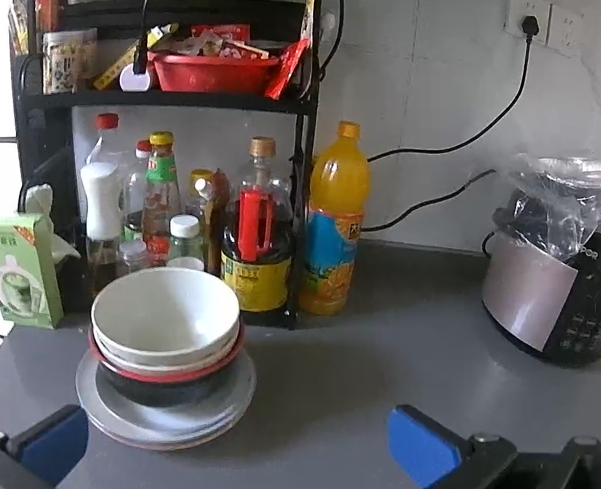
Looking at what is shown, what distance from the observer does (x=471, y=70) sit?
0.720m

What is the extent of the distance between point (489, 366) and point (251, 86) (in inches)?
20.77

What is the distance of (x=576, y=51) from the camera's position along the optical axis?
69.8 centimetres

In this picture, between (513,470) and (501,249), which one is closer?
(513,470)

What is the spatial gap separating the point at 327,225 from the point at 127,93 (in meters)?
0.318

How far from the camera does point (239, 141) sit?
748 millimetres

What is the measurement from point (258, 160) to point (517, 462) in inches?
21.29

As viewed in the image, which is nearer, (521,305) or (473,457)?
(473,457)

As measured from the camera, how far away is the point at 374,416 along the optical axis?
531 millimetres

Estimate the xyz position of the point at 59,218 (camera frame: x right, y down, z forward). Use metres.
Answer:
(-0.411, -0.053, 0.713)

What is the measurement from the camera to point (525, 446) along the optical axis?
506 mm

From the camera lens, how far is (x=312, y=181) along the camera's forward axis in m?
0.632

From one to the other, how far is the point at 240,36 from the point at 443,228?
504mm

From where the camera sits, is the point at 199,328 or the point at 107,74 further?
the point at 107,74

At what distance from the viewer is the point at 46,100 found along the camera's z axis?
1.686 ft

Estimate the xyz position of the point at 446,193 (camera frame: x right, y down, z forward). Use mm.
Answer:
(272, -99, 820)

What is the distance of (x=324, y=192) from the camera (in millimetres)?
618

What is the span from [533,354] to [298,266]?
424 millimetres

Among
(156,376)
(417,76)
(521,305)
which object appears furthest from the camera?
(417,76)

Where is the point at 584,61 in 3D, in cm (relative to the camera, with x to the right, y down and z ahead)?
(55.4, -36.6, 71.0)

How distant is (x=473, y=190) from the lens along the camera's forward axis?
822 mm

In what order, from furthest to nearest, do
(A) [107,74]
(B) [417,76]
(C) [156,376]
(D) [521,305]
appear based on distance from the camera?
(B) [417,76], (D) [521,305], (A) [107,74], (C) [156,376]

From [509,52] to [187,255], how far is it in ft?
2.136
